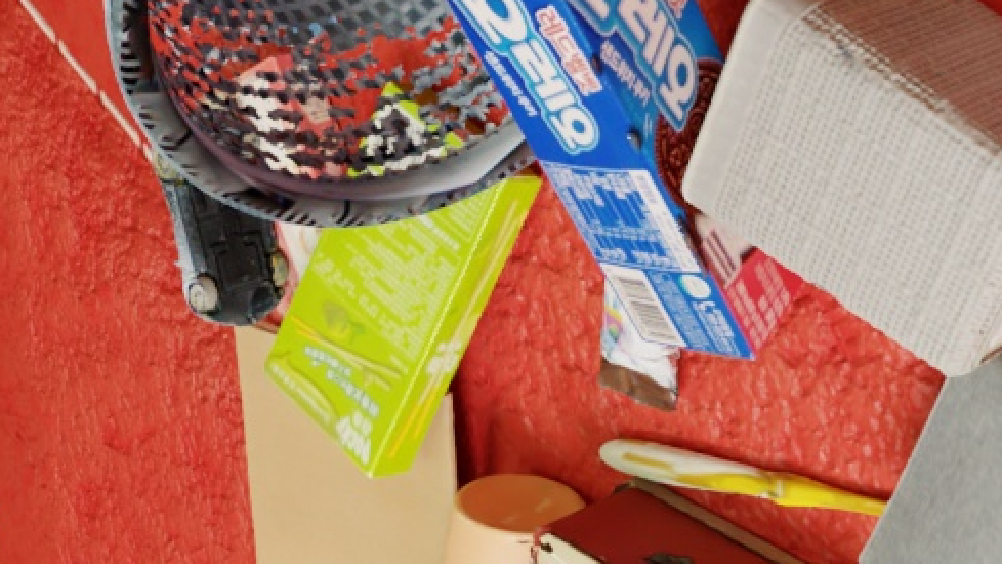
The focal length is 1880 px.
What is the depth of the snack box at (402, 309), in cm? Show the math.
Edges: (506, 179), (369, 477)
Actual span ≈ 14.6 cm
Span in the image = √((506 - 369)² + (477 - 179)²) = 328 px
Distance = focal length × actual span / span in the image = 1880 × 14.6 / 328 = 83.7 cm
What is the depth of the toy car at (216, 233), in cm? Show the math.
Edges: (157, 147), (194, 313)
Actual span ≈ 8.1 cm
Span in the image = √((194 - 157)² + (313 - 147)²) = 170 px
Distance = focal length × actual span / span in the image = 1880 × 8.1 / 170 = 89.6 cm
